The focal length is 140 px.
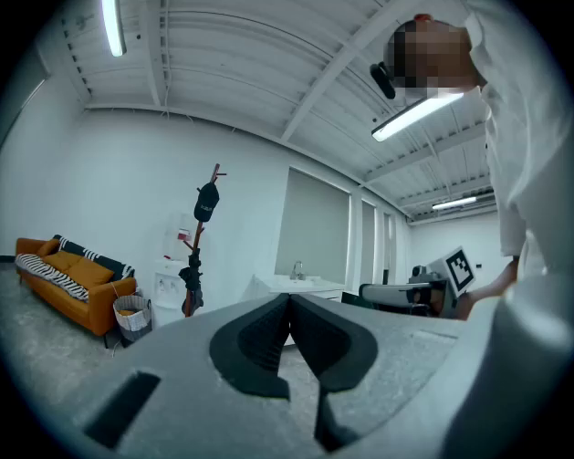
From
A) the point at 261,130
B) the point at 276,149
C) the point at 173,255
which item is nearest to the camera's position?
the point at 173,255

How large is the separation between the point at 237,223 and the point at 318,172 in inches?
65.81

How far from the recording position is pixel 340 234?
254.1 centimetres

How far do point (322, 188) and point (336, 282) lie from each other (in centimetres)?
176.9

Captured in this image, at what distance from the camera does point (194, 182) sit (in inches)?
58.07

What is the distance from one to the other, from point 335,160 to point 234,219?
80.39 inches

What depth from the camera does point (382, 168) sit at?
223.9cm

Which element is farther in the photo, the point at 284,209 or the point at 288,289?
the point at 284,209

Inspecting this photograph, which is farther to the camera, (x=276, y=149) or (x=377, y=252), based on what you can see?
(x=377, y=252)

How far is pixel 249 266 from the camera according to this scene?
5.318 ft

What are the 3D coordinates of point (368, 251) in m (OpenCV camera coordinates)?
(1.862, 0.508, 2.873)

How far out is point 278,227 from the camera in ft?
6.10

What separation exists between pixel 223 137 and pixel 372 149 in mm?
2405

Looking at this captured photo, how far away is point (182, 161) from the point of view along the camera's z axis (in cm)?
142.4

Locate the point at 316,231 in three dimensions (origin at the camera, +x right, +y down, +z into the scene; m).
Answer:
(0.489, 0.031, 2.274)

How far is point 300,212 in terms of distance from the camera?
2.19 m

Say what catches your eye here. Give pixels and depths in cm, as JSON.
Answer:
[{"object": "black cap", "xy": [207, 202], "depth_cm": 91.8}, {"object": "dark folded umbrella", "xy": [191, 279], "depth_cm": 78.4}]

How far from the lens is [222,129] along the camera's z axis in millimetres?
1699
